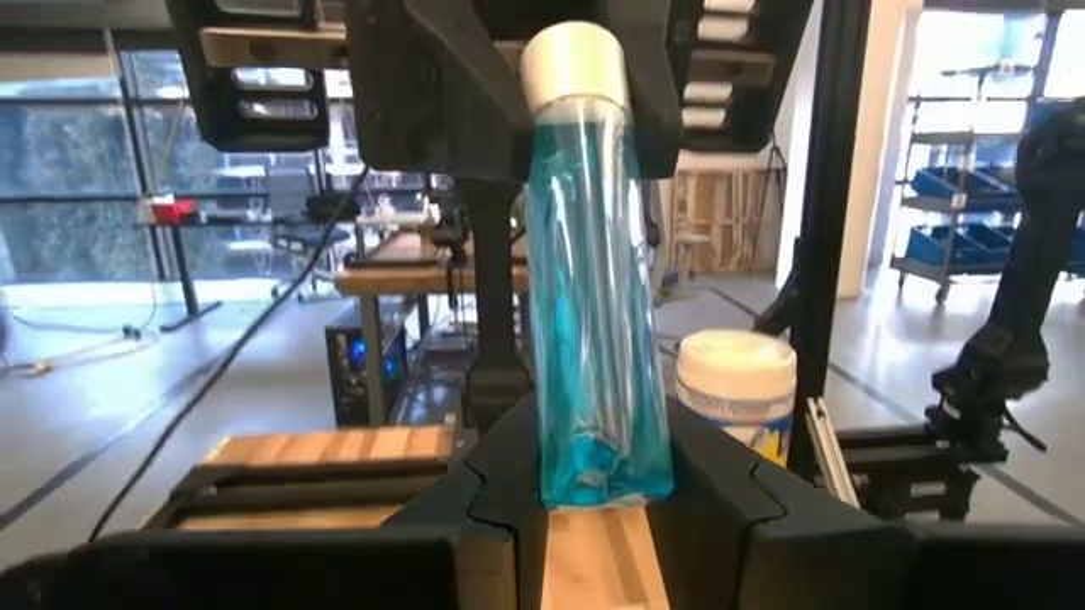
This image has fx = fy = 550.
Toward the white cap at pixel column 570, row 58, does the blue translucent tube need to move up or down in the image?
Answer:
up
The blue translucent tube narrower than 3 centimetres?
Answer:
yes
